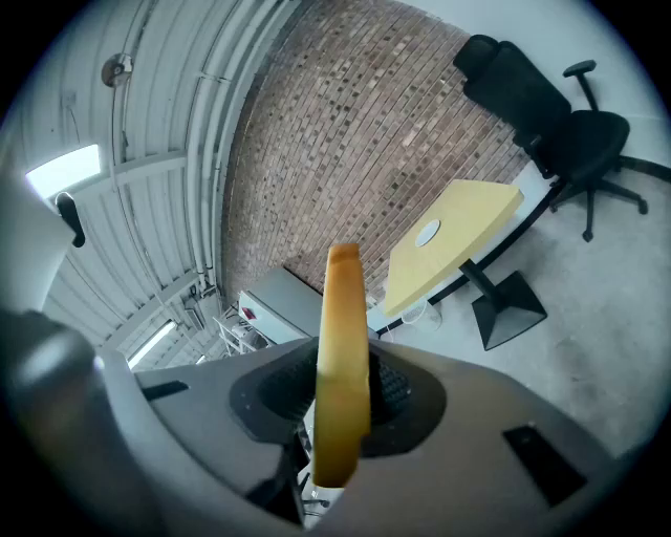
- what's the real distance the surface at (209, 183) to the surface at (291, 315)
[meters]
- 1.76 m
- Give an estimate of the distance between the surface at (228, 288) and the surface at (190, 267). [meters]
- 0.95 m
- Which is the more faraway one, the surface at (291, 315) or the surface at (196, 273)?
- The surface at (196, 273)
